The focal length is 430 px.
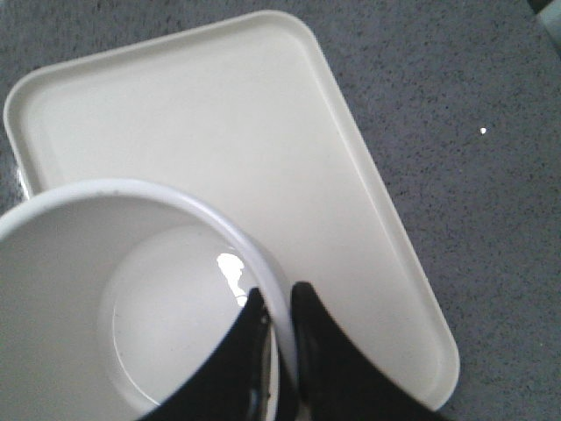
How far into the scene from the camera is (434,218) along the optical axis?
32.3 centimetres

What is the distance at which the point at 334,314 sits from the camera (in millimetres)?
294

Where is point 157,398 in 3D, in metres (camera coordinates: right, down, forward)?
(-0.046, 0.075, 0.166)

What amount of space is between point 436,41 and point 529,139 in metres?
0.11

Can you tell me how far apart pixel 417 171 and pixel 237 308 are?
210 millimetres

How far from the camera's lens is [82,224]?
0.13 m

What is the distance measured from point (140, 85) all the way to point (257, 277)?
0.789 feet

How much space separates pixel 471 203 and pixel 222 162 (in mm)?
190

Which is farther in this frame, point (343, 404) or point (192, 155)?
point (192, 155)

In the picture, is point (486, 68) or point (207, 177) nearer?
point (207, 177)

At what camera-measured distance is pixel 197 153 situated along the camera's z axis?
30.2 centimetres

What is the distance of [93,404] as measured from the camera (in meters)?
0.15

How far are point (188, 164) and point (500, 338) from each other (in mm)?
254

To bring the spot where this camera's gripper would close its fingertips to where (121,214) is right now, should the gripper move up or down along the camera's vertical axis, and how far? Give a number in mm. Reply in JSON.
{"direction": "up", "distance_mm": 28}

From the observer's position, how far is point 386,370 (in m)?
0.29

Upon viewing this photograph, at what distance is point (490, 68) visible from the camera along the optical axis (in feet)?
1.18

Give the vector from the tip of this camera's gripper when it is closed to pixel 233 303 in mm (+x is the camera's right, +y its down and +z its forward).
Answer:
(-20, 9, 53)

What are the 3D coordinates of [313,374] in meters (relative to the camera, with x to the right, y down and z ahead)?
(0.006, 0.030, 0.076)

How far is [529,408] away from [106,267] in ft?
1.01

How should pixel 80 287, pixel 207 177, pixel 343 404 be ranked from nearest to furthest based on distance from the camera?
pixel 343 404, pixel 80 287, pixel 207 177

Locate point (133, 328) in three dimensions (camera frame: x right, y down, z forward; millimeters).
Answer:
(-56, 49, 168)

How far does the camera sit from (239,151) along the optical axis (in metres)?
0.31

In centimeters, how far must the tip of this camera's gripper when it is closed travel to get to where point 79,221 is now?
6.7

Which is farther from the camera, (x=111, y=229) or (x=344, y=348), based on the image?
(x=111, y=229)

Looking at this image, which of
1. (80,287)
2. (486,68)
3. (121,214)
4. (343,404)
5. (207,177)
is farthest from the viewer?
(486,68)

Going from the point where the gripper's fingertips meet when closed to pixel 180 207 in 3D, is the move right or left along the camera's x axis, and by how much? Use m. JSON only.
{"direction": "left", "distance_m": 0.028}

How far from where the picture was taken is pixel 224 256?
6.70 inches
